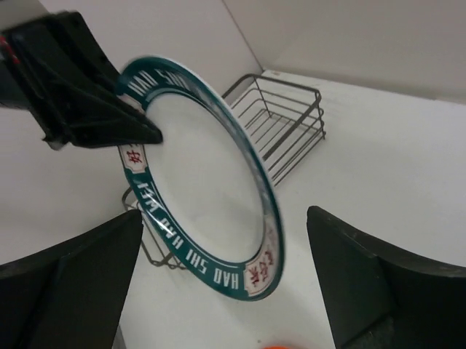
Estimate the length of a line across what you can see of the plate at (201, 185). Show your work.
Real size ≈ 19.1 cm
Opposite edges: (132, 61), (264, 296)
Size in pixels = √((264 − 132)² + (296 − 61)²) = 270 px
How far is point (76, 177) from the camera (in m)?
0.748
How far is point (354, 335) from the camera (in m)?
0.091
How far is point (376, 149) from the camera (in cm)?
49.3
